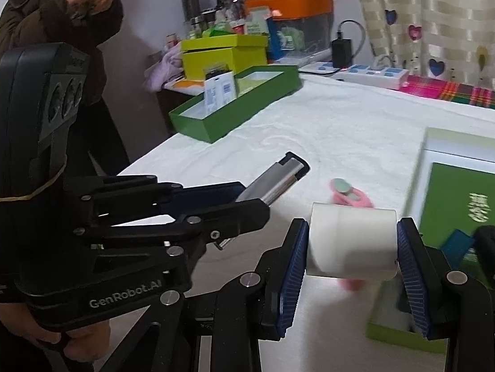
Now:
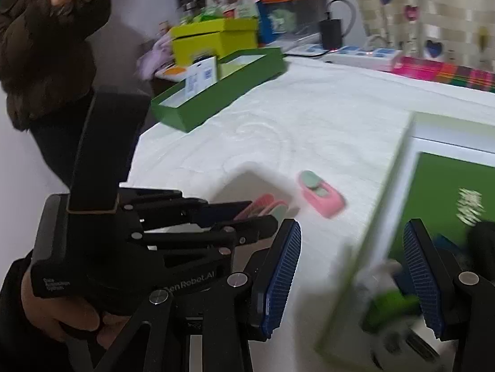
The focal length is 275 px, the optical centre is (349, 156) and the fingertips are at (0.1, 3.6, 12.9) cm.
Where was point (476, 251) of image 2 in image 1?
[481, 245]
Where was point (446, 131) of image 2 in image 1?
[457, 144]
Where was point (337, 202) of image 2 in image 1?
[366, 205]
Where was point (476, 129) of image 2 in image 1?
[483, 143]
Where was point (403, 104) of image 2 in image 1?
[418, 121]
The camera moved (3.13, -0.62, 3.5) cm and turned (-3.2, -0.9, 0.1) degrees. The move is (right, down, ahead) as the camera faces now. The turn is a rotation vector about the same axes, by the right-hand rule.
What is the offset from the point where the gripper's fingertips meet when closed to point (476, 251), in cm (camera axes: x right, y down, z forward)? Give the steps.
Same point in image 1: (481, 245)
Lens distortion: too large to triangulate
Estimated depth ≈ 16.4 cm
Right of the camera ≈ 8.5 cm
Down from the camera ≈ 6.4 cm
Offset = (right, down, depth) - fingertips = (8.5, 6.4, 16.4) - (0.1, 3.6, 12.9) = (8.4, 2.8, 3.5) cm
Would the fingertips close on that exact spot? no
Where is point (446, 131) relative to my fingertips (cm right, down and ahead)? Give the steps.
Same point in image 1: (457, 144)
Lens distortion: too large to triangulate
Estimated depth ≈ 27.7 cm
Right of the camera ≈ 10.2 cm
Down from the camera ≈ -2.7 cm
Offset = (right, down, depth) - fingertips = (10.2, -2.7, 27.7) - (0.1, 3.6, 12.9) = (10.1, -6.3, 14.8) cm
Would the fingertips close on that exact spot? no
